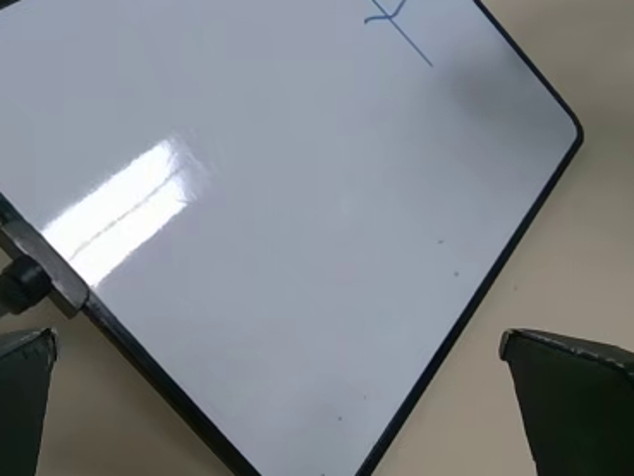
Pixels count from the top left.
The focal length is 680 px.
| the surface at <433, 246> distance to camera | 27.5 cm. |
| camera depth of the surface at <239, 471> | 19.1 cm. |
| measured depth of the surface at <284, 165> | 24.6 cm. |
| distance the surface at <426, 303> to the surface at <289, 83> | 9.8 cm. |
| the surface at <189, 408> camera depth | 18.9 cm. |
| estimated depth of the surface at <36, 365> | 9.2 cm. |
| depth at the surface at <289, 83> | 26.3 cm. |
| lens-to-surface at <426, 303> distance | 26.0 cm. |
